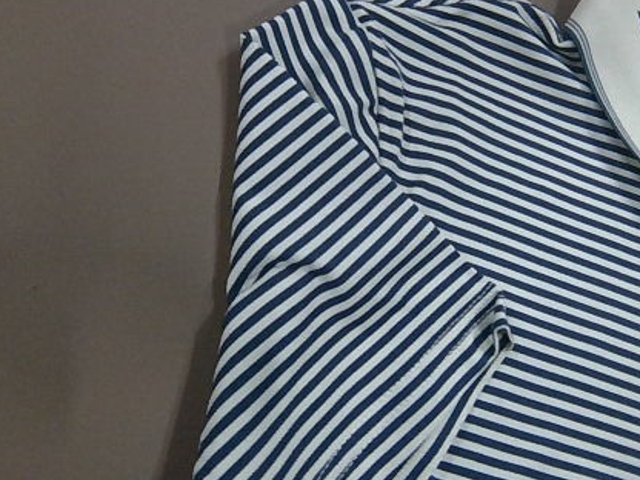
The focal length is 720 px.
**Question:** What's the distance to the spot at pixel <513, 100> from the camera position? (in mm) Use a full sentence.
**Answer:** Measured from the camera, the spot at pixel <513, 100> is 305 mm away.

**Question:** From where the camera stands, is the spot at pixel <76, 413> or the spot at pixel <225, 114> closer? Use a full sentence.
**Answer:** Of the spot at pixel <225, 114> and the spot at pixel <76, 413>, the one nearer the lens is the spot at pixel <76, 413>.

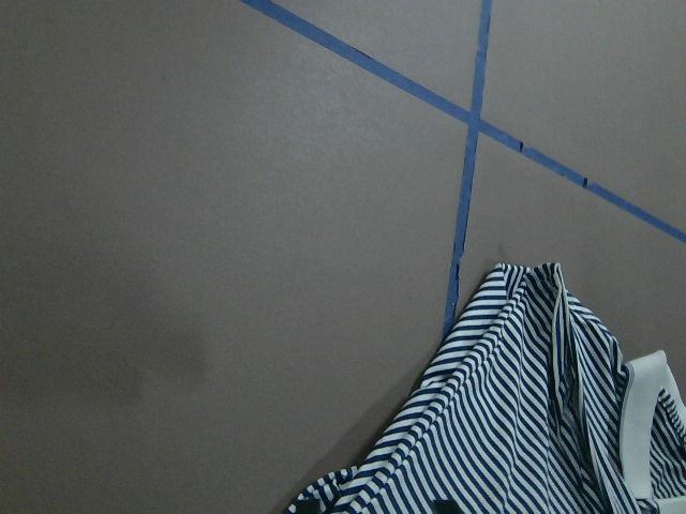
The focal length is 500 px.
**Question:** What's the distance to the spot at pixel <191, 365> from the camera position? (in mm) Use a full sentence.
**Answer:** Measured from the camera, the spot at pixel <191, 365> is 230 mm away.

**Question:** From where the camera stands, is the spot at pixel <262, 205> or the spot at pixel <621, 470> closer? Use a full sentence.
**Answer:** Of the spot at pixel <621, 470> and the spot at pixel <262, 205>, the one nearer the lens is the spot at pixel <262, 205>.

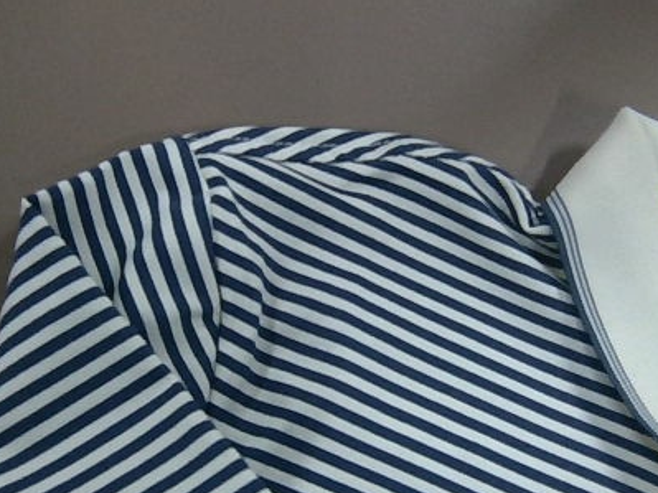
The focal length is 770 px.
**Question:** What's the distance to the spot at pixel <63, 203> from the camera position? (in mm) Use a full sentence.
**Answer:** Measured from the camera, the spot at pixel <63, 203> is 199 mm away.

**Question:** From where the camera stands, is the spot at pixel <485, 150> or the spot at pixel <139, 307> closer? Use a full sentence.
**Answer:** Of the spot at pixel <139, 307> and the spot at pixel <485, 150>, the one nearer the lens is the spot at pixel <139, 307>.

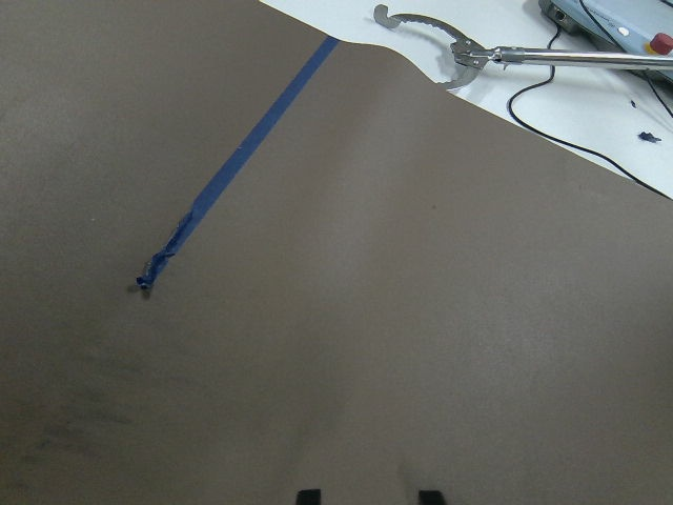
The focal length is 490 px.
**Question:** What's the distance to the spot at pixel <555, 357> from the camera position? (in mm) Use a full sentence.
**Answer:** Measured from the camera, the spot at pixel <555, 357> is 275 mm away.

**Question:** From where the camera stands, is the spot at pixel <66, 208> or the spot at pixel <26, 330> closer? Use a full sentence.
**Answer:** Of the spot at pixel <26, 330> and the spot at pixel <66, 208>, the one nearer the lens is the spot at pixel <26, 330>.

